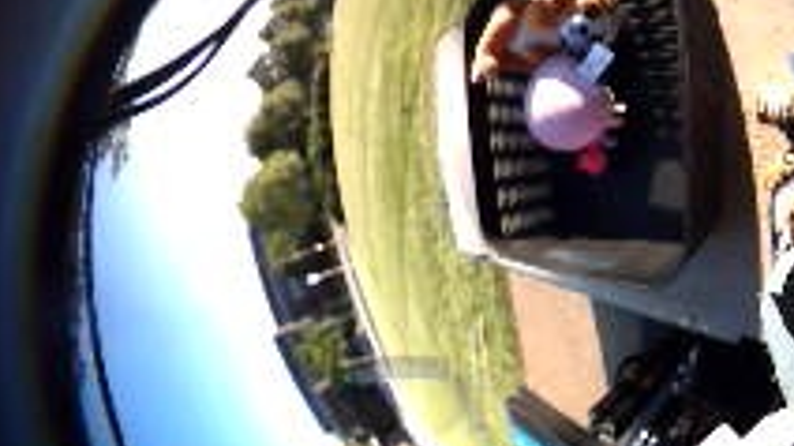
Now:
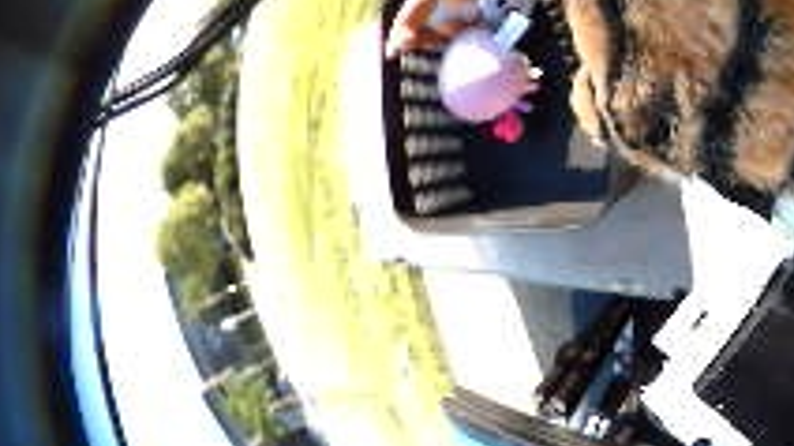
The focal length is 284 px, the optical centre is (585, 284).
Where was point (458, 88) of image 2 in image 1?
[543, 117]
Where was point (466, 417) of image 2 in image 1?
[526, 418]
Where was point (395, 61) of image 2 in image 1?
[480, 86]
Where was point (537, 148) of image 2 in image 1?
[622, 177]
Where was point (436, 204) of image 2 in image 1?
[521, 225]
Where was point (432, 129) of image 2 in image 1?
[517, 152]
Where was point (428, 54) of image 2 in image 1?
[514, 77]
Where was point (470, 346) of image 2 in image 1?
[542, 335]
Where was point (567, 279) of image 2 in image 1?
[641, 306]
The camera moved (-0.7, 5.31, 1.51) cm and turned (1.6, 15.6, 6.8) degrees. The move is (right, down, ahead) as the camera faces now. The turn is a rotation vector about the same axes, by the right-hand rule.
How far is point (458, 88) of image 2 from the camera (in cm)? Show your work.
Match in image 1: (543, 117)
Lens distortion: too large to triangulate
Depth ≈ 27.0 cm
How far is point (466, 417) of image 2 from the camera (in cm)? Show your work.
Match in image 1: (526, 418)
Lens distortion: too large to triangulate
Depth ≈ 36.8 cm
